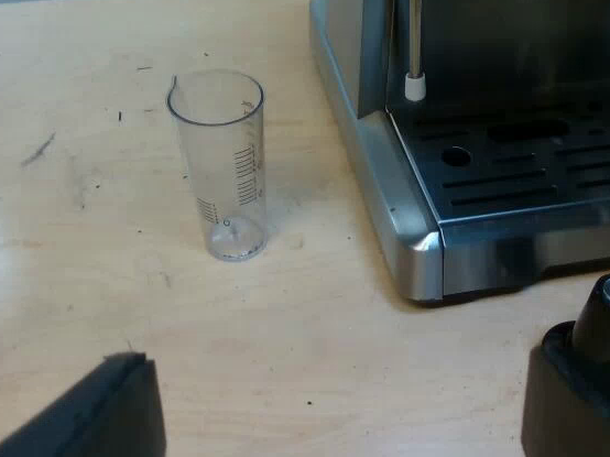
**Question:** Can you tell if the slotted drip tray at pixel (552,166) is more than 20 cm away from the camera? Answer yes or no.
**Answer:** Yes

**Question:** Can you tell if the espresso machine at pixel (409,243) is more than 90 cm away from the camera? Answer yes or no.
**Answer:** No

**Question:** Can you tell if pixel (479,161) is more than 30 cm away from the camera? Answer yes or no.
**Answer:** Yes

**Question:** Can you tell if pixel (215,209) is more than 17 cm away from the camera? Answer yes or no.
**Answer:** Yes

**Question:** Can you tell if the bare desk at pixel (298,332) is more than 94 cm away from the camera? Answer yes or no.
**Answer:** No

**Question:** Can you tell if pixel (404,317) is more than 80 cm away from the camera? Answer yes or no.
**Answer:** No

